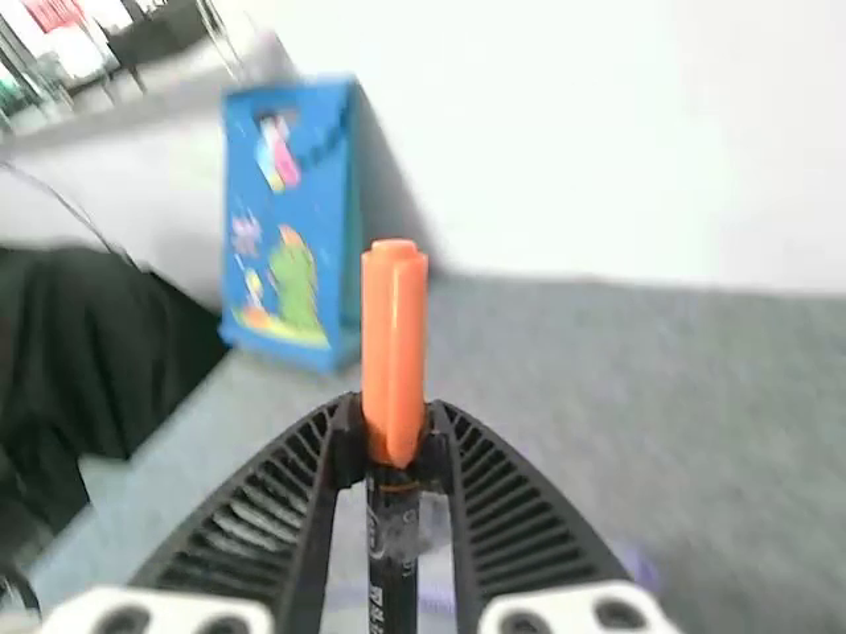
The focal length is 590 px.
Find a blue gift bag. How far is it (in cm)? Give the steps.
Position in the image: (292, 264)
Edge pixels: (290, 359), (295, 85)
Apparent span = sqrt((295 - 290)^2 + (359 - 85)^2) = 274 px
Real span: about 26.9 cm
Distance from the camera = focal length * real span / apparent span = 590 * 26.9 / 274 = 57.9 cm
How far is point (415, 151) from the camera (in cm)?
55.4
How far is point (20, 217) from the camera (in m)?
1.37
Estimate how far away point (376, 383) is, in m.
0.12
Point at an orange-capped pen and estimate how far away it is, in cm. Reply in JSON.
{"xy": [394, 270], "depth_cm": 10.4}
